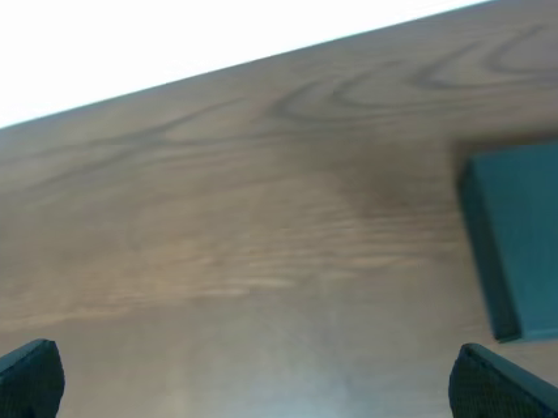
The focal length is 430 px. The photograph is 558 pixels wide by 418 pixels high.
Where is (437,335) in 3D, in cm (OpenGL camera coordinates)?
(16.9, -13.6, -46.4)

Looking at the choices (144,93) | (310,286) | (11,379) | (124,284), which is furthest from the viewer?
(144,93)

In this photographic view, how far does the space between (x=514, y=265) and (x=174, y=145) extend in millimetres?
456

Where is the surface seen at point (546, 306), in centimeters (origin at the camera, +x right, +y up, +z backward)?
(22.9, -8.4, -37.5)

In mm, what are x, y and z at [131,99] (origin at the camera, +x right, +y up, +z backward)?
(-239, 176, -673)

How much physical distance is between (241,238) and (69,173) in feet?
1.008

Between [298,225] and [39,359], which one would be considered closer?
[39,359]

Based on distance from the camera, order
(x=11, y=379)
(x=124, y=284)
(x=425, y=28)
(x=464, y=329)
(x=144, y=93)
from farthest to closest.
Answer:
(x=144, y=93) > (x=425, y=28) > (x=124, y=284) > (x=464, y=329) > (x=11, y=379)

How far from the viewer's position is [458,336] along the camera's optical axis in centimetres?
46.0

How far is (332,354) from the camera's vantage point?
0.475m

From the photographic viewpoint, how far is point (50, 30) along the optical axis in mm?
564

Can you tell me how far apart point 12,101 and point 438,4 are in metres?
0.678

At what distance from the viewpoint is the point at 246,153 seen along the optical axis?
593mm

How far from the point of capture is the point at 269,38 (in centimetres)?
63.2

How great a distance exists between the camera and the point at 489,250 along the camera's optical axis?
431mm

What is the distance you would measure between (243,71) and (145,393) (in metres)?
0.471

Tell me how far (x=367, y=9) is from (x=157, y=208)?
0.408 m

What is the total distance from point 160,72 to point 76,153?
18.4 cm

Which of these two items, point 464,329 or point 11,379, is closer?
point 11,379

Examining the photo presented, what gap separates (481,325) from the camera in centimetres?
46.0

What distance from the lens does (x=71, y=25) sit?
56.0cm

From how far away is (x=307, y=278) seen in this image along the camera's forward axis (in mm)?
513
